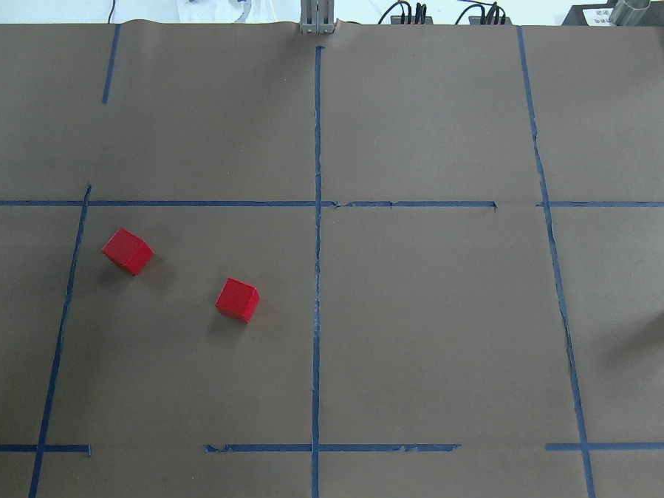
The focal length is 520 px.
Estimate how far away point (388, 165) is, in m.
0.927
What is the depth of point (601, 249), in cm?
87.0
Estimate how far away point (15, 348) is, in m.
0.802
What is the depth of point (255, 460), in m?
0.748
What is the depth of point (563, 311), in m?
0.831
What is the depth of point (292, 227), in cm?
88.3
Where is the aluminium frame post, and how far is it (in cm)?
(317, 17), 99.4 cm
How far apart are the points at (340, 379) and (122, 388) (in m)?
0.333
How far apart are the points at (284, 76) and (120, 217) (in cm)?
40.6
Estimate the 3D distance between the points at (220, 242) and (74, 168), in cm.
30.7
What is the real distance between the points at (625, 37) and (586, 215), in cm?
41.9
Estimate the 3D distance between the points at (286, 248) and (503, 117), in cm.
47.9
